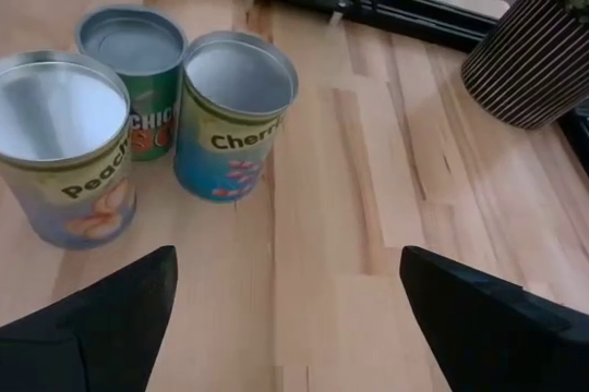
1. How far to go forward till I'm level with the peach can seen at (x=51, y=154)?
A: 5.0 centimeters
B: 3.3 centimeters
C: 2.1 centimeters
A
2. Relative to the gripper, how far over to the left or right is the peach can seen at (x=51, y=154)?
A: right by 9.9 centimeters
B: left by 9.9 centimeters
B
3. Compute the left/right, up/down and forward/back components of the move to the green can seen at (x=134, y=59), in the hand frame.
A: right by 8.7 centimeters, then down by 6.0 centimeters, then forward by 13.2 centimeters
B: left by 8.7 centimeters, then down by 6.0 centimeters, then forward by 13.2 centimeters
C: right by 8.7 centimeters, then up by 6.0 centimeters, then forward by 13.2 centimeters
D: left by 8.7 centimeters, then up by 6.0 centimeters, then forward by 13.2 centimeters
D
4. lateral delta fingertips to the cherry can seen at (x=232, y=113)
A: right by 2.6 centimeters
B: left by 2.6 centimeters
B
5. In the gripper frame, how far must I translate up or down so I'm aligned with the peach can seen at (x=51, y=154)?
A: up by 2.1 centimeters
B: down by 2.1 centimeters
A
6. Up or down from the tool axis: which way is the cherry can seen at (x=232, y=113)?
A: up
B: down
A
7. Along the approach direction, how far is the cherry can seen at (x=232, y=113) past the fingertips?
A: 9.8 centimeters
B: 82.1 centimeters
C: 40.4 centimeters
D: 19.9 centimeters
A
